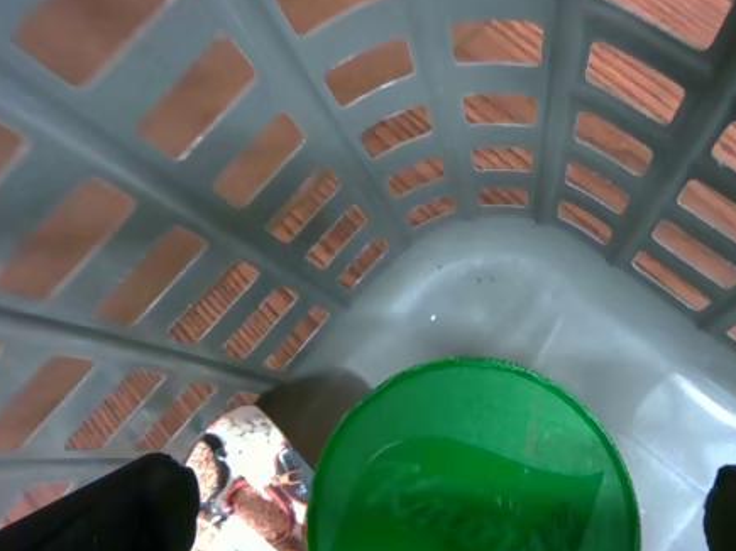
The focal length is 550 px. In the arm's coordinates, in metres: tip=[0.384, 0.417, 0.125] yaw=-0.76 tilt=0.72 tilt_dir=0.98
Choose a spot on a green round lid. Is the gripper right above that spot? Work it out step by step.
Green round lid: at (474, 502)
Where the gripper would land: (450, 481)
Gap right in the image ~ 0.006 m
Gap up in the image ~ -0.004 m
Image right, in the arm's axes = (cos(yaw), sin(yaw)) = (cos(-0.76), sin(-0.76)) = (0.725, -0.689)
Image up, in the arm's axes = (-sin(yaw), cos(yaw)) = (0.689, 0.725)
Move = gap right * image right + gap up * image up = 0.006 * (0.725, -0.689) + (-0.004) * (0.689, 0.725) = (0.002, -0.007) m
Goal = tip + move = (0.384, 0.417) + (0.002, -0.007) = (0.386, 0.410) m
Distance to move = sqrt(0.002**2 + (-0.007)**2) = 0.007 m
Lined up (within 0.02 m)? 0.007 < 0.02, so yes
